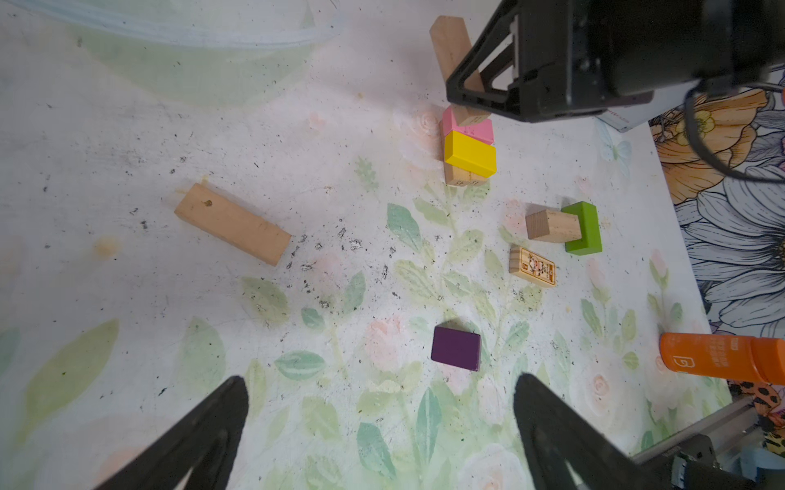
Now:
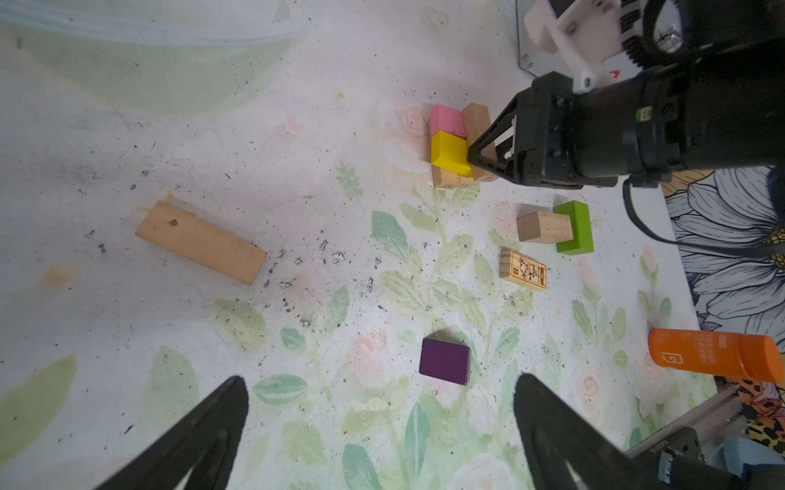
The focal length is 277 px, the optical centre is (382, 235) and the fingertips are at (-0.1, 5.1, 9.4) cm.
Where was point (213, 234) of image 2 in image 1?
[243, 216]
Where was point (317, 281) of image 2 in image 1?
[335, 266]
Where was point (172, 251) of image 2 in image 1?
[205, 230]
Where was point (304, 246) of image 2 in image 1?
[324, 233]
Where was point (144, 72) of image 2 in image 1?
[186, 70]
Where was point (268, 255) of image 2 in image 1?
[291, 238]
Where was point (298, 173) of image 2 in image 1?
[319, 165]
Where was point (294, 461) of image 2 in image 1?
[312, 434]
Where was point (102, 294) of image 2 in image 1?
[142, 266]
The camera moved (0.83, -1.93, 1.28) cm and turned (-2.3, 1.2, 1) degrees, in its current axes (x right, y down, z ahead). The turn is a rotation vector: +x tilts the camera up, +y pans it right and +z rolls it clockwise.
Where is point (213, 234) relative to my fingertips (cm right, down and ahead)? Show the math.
Match in image 1: (243, 216)
Lens distortion: small
With the camera's turn undone = (243, 216) rotated by (2.3, -1.2, -1) degrees = (235, 207)
Parallax in y = 207 - 234 = -27 px
Pixels from centre = 207 - 235 = -28 px
Depth = (focal length * move down - pixels from centre * move ahead) / parallax = (277 * (-1.93) - (-28) * 1.28) / (-27) = (-534.61 - (-35.84)) / (-27) = -498.77 / (-27) = 18.5 cm
Right of the camera = (x - centre x) * depth / focal length = (213 - 382) * 18.5 / 277 = -11.3 cm
Down from the camera = (y - centre y) * depth / focal length = (234 - 235) * 18.5 / 277 = -0.1 cm
Offset = (right, down, depth) - fingertips = (-11.3, -0.1, 18.5) - (-0.1, 5.1, 9.4) = (-11.2, -5.2, 9.1) cm
Between the fingers? no
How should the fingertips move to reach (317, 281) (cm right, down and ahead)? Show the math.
Match in image 1: (335, 266)
Lens distortion: small
With the camera's turn undone = (335, 266) rotated by (2.3, -1.2, -1) degrees = (330, 256)
Parallax in y = 256 - 281 = -25 px
Pixels from centre = 256 - 235 = 21 px
Depth = (focal length * move down - pixels from centre * move ahead) / parallax = (277 * (-1.93) - 21 * 1.28) / (-25) = (-534.61 - 26.88) / (-25) = -561.49 / (-25) = 22.5 cm
Right of the camera: about -5.3 cm
Down from the camera: about 3.5 cm
Offset = (right, down, depth) - fingertips = (-5.3, 3.5, 22.5) - (-0.1, 5.1, 9.4) = (-5.2, -1.6, 13.1) cm
Between the fingers? no
